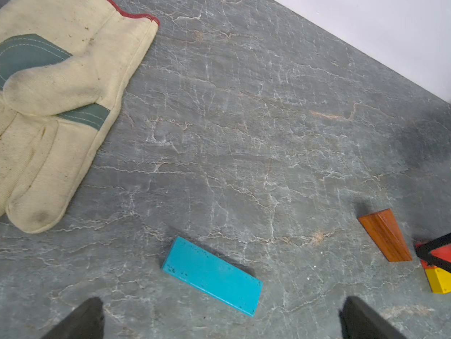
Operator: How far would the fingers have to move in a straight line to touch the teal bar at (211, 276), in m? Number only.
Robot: 0.123
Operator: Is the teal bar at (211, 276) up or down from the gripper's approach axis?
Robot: down
